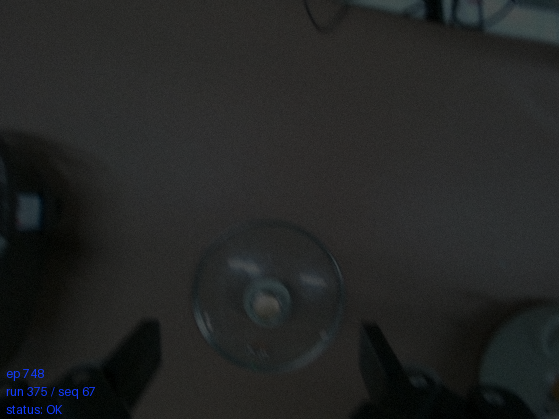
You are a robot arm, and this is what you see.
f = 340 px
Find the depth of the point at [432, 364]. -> 543 mm.
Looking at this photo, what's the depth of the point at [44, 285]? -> 538 mm.
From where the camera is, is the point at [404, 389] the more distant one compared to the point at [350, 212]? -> Nope.
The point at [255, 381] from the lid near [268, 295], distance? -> 159 mm.
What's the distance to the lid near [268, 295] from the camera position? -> 496 mm.
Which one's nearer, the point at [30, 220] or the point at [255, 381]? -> The point at [30, 220].
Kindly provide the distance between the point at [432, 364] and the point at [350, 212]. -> 280 mm.
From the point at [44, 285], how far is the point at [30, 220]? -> 149 mm.
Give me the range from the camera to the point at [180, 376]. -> 542 mm.
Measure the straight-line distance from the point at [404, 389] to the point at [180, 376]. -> 529 mm.
